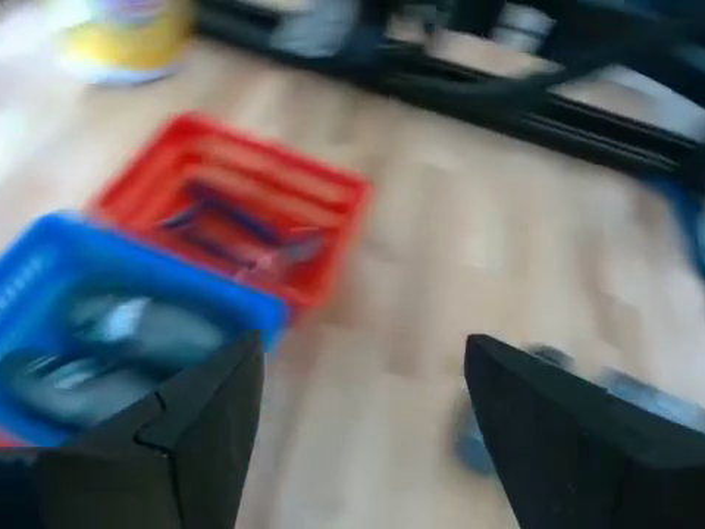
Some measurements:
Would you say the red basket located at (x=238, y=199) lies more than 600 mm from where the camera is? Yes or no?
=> no
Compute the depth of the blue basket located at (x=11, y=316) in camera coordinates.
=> 255 mm
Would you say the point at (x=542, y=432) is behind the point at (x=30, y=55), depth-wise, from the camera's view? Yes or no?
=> no
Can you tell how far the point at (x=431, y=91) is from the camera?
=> 526 mm
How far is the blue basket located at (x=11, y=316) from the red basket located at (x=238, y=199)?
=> 179 mm
